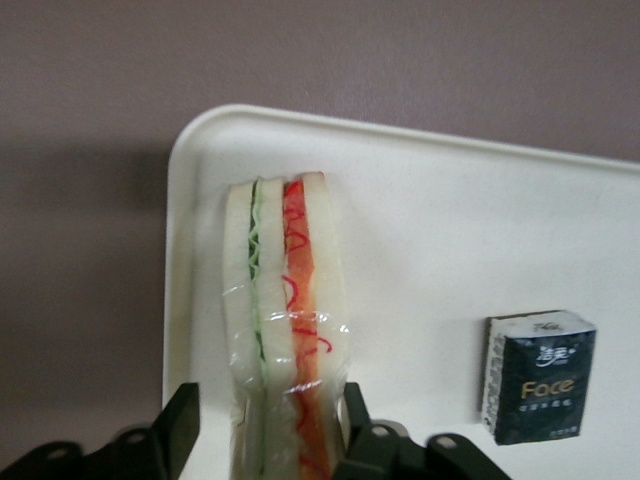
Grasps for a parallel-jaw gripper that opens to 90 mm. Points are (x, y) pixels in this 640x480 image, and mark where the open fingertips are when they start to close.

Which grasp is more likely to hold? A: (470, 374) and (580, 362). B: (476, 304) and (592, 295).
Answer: A

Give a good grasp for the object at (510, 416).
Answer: [[485, 432], [495, 310]]

